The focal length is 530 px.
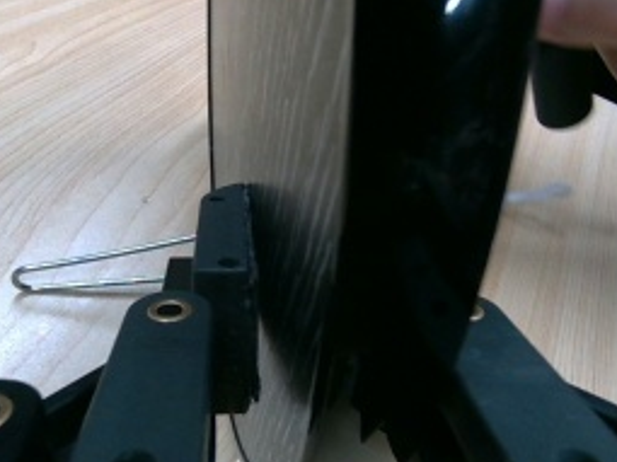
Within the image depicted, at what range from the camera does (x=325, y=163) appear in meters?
0.06

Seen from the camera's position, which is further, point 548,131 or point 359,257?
point 548,131

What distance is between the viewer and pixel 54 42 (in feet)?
0.92

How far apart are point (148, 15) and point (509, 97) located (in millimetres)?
329

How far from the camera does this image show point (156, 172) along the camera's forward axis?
23.8cm

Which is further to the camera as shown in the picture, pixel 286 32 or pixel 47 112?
pixel 47 112

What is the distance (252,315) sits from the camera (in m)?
0.08

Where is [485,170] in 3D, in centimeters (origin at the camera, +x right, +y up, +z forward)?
(1.7, 0.6, 5.4)

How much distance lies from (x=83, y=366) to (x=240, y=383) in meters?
0.10

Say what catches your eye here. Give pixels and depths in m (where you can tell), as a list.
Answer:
- bent wire clip (90,257)
- tray (410,197): 0.055 m

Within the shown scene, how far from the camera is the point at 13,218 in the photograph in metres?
0.20

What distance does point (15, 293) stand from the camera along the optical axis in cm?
17.5

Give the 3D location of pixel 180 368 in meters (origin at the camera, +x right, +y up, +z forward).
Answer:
(-0.016, -0.017, 0.062)

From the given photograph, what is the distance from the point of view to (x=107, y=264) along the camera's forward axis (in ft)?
0.64

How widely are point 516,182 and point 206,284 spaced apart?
11.29 inches

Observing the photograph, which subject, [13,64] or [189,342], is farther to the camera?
[13,64]

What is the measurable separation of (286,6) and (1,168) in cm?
18.8

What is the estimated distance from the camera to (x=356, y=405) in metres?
0.07
